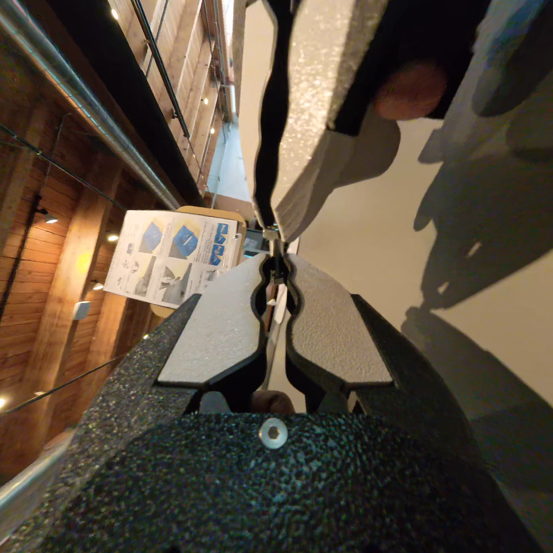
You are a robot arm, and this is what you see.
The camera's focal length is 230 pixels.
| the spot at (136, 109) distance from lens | 110.6 inches |
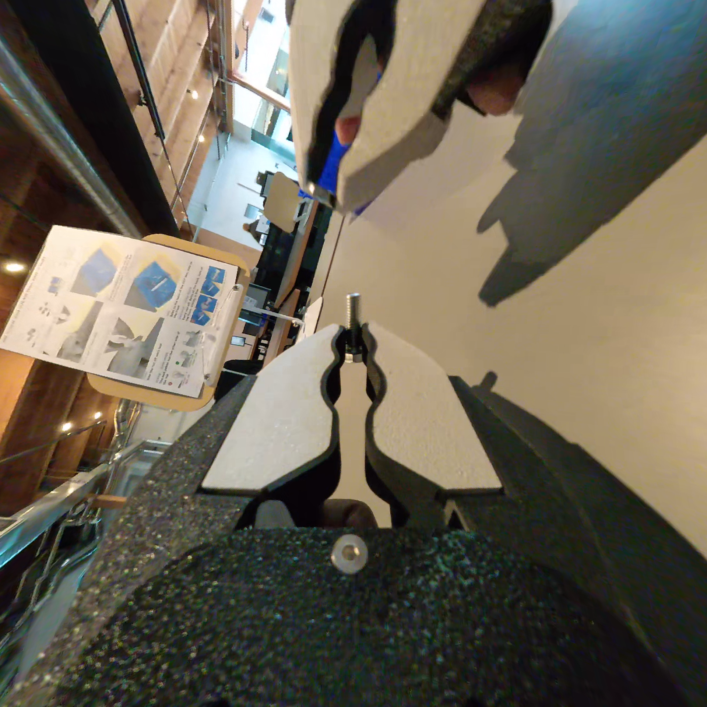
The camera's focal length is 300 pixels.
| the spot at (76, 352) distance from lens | 22.6 inches |
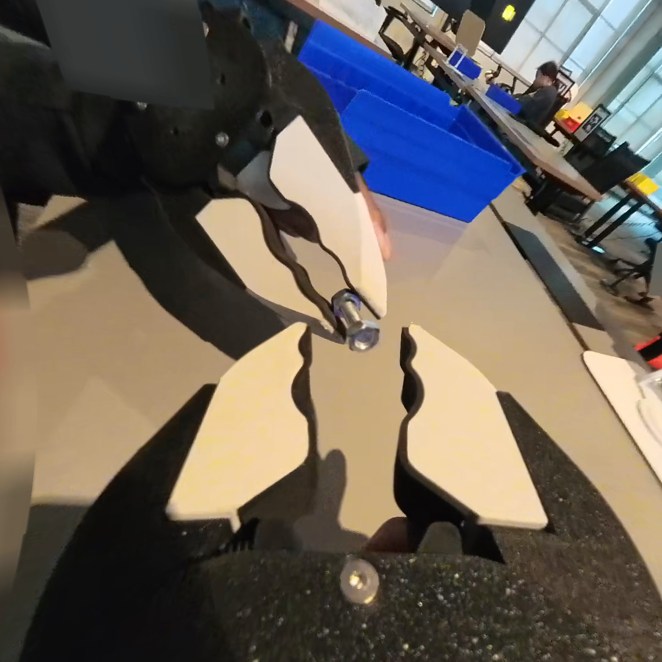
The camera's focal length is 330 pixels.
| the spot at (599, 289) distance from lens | 128.6 inches |
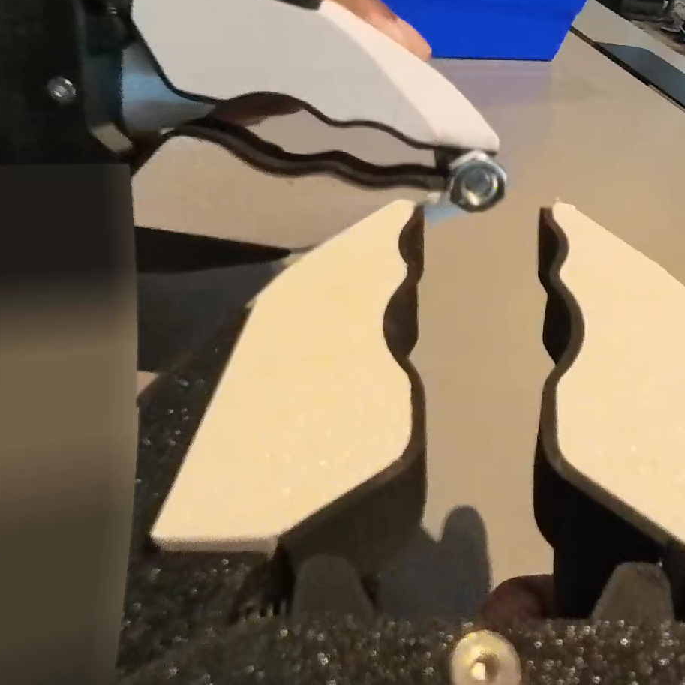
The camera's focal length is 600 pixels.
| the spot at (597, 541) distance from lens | 2.7 inches |
